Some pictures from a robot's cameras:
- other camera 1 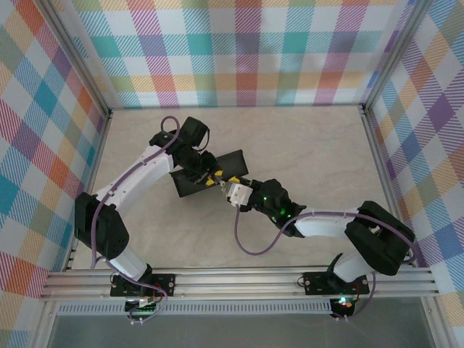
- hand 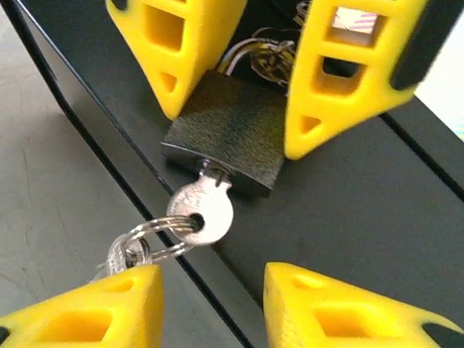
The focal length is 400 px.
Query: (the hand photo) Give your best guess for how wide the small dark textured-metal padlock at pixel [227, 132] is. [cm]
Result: 2.9
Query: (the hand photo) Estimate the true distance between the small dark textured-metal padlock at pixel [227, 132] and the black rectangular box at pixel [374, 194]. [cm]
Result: 5.1
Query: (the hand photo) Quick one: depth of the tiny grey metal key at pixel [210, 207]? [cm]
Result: 10.2
